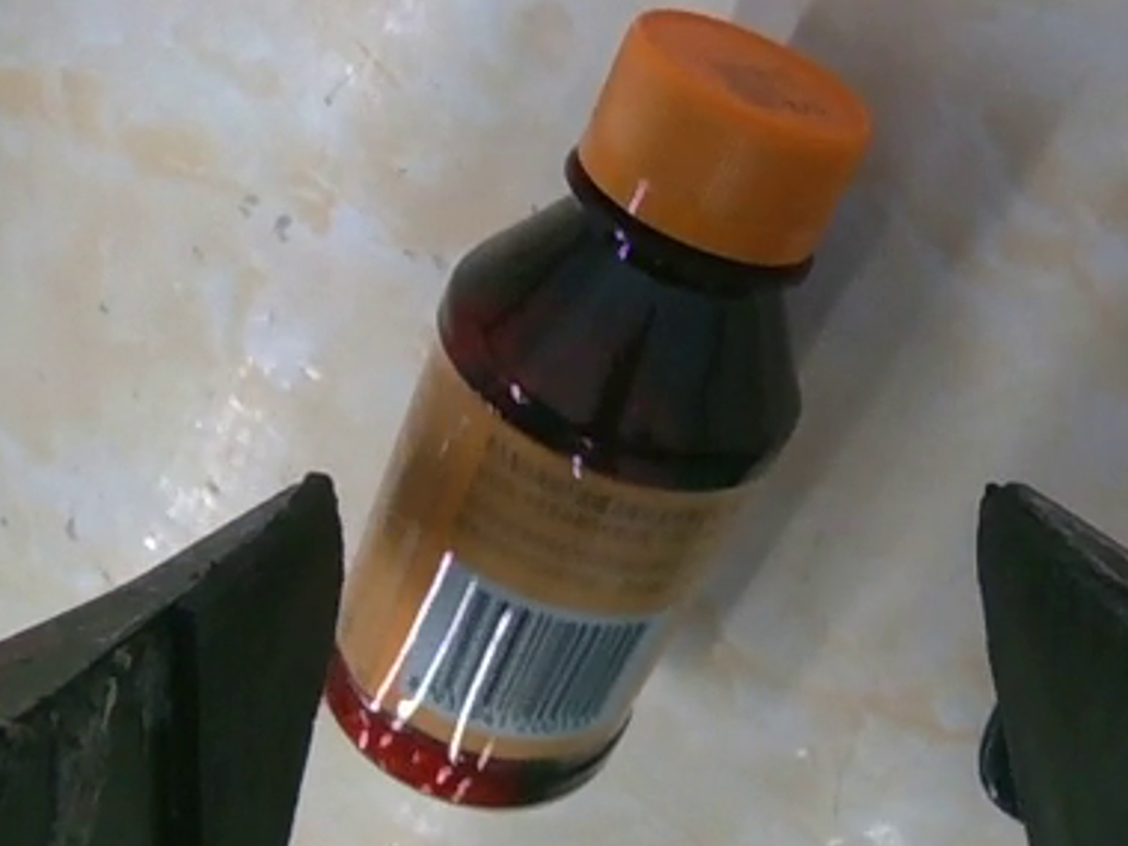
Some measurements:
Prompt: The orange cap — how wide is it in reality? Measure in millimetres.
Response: The orange cap: about 27 mm.

